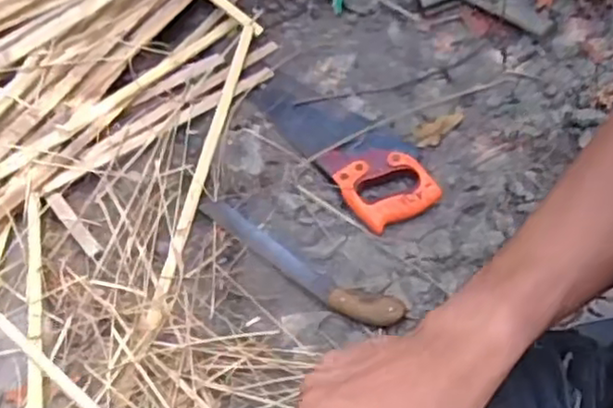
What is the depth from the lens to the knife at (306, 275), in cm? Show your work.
Edge pixels: (201, 207), (404, 320)
Actual size parallel to the image plane ≈ 31.0 cm
Apparent size = √((404 − 201)² + (320 − 207)²) = 232 px
Focal length ≈ 690 px
Distance = focal length × actual size ÷ apparent size = 690 × 31.0 ÷ 232 = 92.2 cm
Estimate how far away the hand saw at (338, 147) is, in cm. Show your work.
Edge pixels: (281, 78), (410, 220)
Actual size parallel to the image plane ≈ 27.6 cm
Apparent size = √((410 − 281)² + (220 − 78)²) = 192 px
Distance = focal length × actual size ÷ apparent size = 690 × 27.6 ÷ 192 = 99.2 cm
